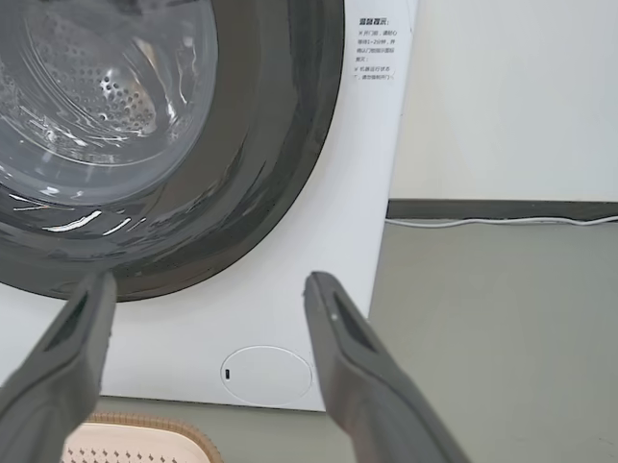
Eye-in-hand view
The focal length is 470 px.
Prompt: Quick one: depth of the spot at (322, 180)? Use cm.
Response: approx. 41.5 cm

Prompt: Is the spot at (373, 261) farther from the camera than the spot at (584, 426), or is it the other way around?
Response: the spot at (584, 426)

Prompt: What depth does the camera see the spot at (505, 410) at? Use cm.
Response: approx. 56.8 cm

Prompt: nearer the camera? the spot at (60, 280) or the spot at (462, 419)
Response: the spot at (60, 280)

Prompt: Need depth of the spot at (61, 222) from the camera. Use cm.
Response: approx. 40.5 cm

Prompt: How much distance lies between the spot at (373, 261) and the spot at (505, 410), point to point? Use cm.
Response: approx. 25.2 cm

